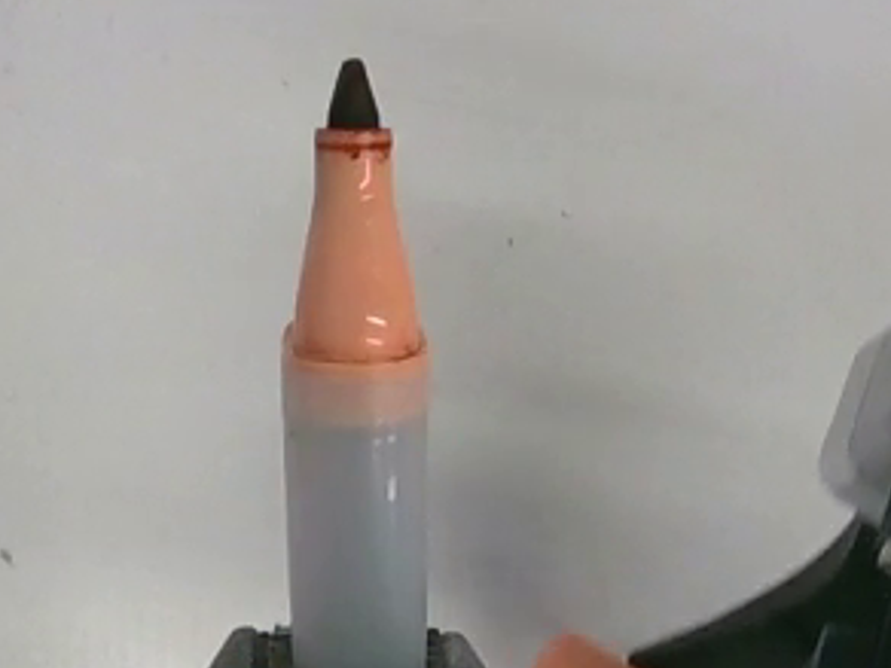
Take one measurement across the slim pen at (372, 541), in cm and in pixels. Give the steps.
True span ≈ 1.3 cm
Endpoints: (288, 541), (425, 541)
Span in the image = 425 - 288 = 137 px
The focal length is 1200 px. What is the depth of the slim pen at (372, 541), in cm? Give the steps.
Distance = focal length · true span / span in the image = 1200 · 1.3 / 137 = 11.4 cm
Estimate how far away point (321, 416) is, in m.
0.110
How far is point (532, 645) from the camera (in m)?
0.409
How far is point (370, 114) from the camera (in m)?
0.110
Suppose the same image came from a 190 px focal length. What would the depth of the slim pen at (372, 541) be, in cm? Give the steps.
Distance = focal length · true span / span in the image = 190 · 1.3 / 137 = 1.8 cm
